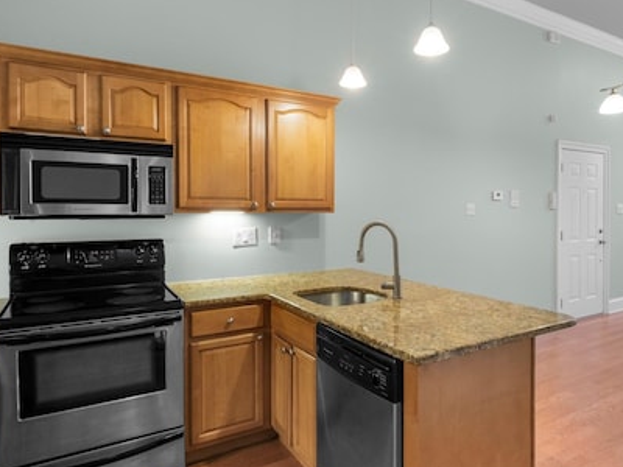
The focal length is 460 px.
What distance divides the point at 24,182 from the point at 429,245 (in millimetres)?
2924

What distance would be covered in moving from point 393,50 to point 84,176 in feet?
8.20

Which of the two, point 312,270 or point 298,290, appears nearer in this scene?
point 298,290

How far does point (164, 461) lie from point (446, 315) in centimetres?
160

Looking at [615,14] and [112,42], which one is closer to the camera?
[112,42]

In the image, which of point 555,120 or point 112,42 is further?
point 555,120

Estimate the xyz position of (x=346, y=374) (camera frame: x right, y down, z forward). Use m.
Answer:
(0.15, 0.56, 1.91)

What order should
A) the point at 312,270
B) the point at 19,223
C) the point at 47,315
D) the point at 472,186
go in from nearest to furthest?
the point at 47,315
the point at 19,223
the point at 312,270
the point at 472,186

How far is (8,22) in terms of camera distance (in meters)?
2.57

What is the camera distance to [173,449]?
2527mm

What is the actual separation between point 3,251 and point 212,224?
3.55ft

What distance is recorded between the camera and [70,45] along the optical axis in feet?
8.84

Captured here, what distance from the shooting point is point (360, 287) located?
9.20 feet

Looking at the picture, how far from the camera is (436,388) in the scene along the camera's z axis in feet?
5.30

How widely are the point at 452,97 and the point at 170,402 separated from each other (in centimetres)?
325

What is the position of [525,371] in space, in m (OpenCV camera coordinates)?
(0.87, 0.55, 1.82)

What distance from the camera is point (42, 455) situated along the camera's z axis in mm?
2249

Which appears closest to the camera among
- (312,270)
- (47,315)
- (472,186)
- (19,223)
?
(47,315)

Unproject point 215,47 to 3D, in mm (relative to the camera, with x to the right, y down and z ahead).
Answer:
(-623, -1244, 3062)

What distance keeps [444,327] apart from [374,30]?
8.72 ft

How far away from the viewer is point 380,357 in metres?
1.70

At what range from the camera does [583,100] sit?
4.90 metres

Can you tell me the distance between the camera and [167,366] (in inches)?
95.8
